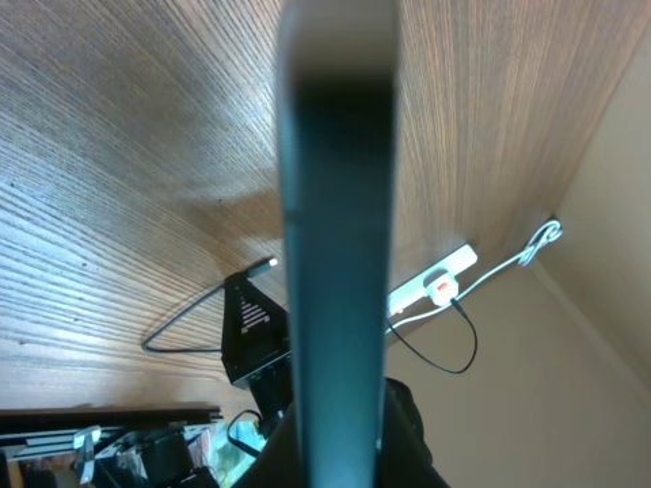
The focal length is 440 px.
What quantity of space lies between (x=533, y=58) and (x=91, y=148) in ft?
1.181

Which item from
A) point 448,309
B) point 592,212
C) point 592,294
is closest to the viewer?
point 592,212

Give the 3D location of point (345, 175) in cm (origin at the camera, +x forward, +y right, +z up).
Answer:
(4.3, 0.2, 0.7)

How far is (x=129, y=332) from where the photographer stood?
0.412 meters

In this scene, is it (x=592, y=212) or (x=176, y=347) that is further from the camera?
(x=592, y=212)

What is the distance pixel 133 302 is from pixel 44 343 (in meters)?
0.074

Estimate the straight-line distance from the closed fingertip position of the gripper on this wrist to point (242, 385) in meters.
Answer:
0.285

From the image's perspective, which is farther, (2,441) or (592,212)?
(592,212)

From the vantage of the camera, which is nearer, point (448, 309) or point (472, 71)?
point (472, 71)

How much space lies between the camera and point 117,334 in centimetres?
40.5

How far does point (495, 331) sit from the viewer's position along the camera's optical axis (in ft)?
3.417

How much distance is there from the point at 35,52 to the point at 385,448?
0.213m

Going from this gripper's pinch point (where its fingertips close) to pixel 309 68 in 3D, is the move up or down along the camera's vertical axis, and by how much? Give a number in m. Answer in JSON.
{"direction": "up", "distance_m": 0.050}

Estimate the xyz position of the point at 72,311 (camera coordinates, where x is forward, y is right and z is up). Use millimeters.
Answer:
(346, -194, -52)

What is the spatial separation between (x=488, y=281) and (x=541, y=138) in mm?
592

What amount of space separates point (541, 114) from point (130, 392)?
572mm

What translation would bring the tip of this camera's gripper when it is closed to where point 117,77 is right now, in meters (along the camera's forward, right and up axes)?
(0.120, -0.104, 0.114)

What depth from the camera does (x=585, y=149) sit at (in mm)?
643

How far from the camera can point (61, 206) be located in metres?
0.261

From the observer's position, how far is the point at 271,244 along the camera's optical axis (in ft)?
1.354

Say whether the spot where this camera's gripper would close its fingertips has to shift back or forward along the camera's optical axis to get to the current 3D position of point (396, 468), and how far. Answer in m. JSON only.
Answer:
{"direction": "back", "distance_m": 0.037}

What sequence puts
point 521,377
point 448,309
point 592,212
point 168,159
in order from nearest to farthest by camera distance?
point 168,159, point 592,212, point 521,377, point 448,309

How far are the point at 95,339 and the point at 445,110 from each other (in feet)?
1.200

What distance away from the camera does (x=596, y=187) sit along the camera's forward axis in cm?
68.1

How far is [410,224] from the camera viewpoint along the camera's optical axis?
537 mm

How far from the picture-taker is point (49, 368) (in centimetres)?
39.4

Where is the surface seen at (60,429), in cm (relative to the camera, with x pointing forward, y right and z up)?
(47.1, -27.8, -19.5)
